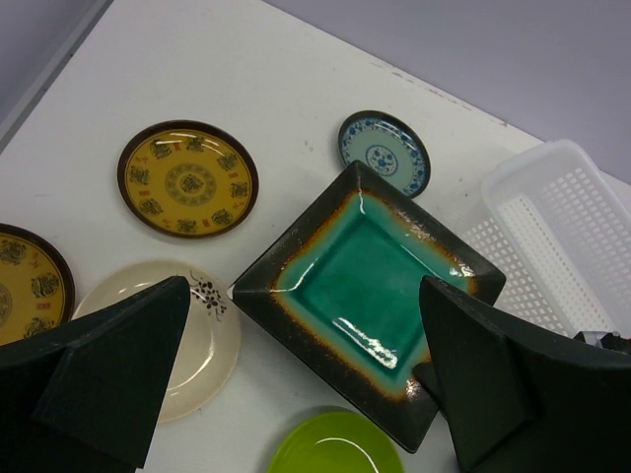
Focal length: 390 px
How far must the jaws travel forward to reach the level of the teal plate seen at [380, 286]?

roughly 4.7 inches

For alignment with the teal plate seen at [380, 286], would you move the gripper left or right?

right

